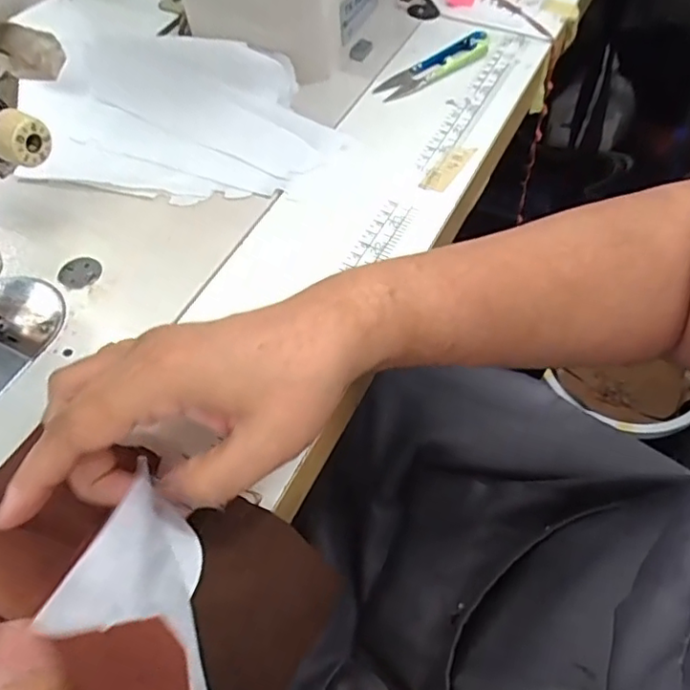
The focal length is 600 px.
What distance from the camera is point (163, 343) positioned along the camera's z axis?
245 millimetres

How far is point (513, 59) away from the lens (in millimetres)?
474

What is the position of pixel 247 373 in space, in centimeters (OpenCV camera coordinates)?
(-3.8, 1.1, 24.2)

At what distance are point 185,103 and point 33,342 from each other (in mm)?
200

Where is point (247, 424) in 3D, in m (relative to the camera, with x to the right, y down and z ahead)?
(-0.039, 0.033, 0.245)

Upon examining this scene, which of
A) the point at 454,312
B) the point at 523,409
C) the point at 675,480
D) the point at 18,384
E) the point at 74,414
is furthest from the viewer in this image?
the point at 523,409

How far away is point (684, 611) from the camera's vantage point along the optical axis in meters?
0.189

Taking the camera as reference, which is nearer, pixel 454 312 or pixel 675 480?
pixel 454 312

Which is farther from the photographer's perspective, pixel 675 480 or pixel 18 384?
pixel 675 480

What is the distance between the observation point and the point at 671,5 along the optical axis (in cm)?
74.7

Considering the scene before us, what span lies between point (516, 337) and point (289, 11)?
0.952 ft

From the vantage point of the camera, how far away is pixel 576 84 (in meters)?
0.884

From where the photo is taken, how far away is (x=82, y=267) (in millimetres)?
375

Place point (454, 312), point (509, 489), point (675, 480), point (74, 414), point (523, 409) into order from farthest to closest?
point (523, 409) > point (509, 489) > point (675, 480) > point (454, 312) > point (74, 414)

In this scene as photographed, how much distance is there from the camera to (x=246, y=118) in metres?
0.434

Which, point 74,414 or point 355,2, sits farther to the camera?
point 355,2

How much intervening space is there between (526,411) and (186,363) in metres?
0.349

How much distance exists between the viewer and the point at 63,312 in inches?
14.08

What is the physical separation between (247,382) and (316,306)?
0.049 m

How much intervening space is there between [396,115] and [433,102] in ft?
0.096

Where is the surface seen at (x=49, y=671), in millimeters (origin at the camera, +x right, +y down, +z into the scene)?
(-96, 107, 200)

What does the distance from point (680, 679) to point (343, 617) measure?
1.157 ft

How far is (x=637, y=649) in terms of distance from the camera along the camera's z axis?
198 millimetres
